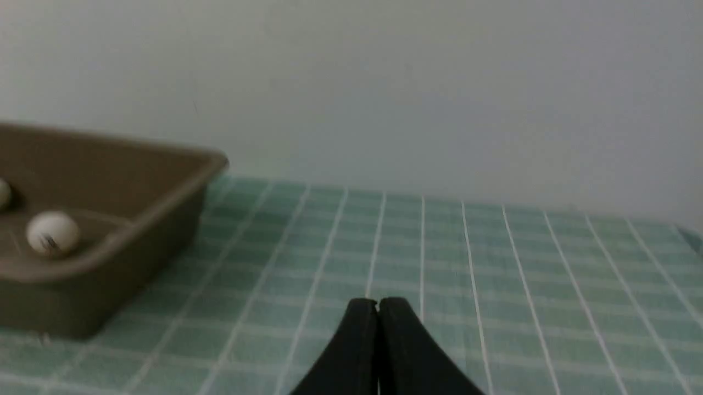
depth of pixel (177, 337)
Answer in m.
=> Approximately 0.419 m
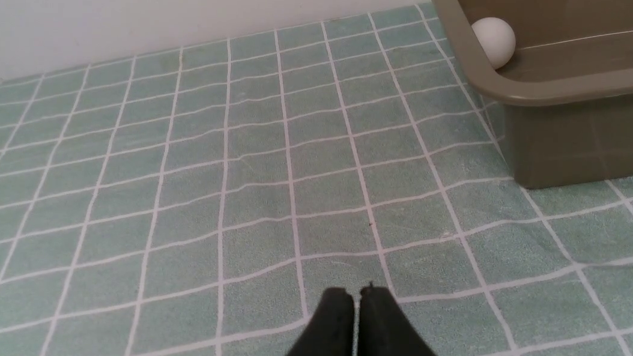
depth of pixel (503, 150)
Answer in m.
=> Approximately 0.335 m
